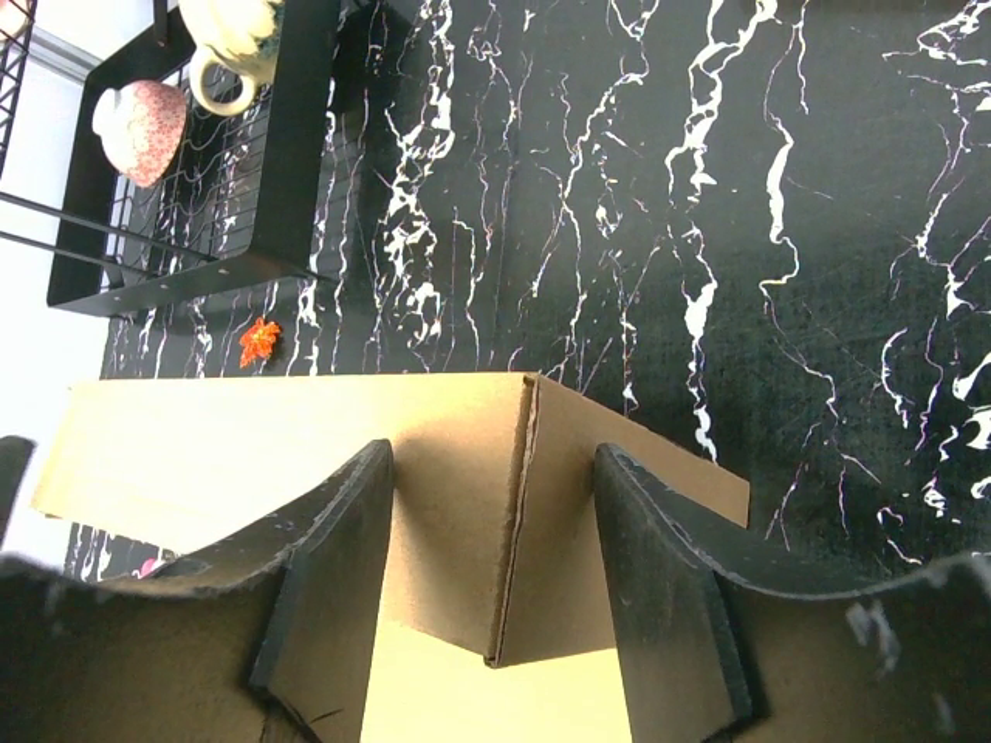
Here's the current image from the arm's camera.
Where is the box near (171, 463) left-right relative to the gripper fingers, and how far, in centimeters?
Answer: 11.5 left
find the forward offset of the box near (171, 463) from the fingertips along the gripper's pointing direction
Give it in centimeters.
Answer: 3.4
